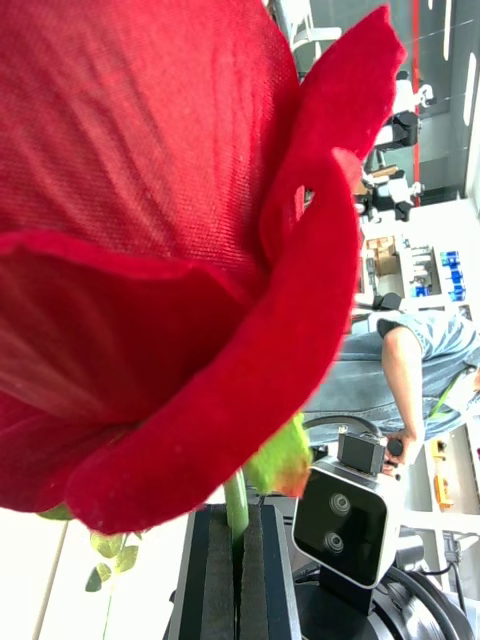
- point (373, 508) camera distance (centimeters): 17
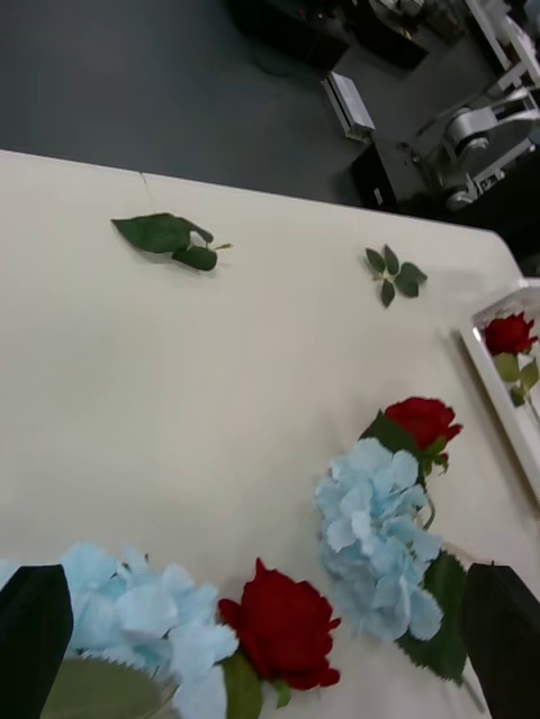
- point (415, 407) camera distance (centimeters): 49
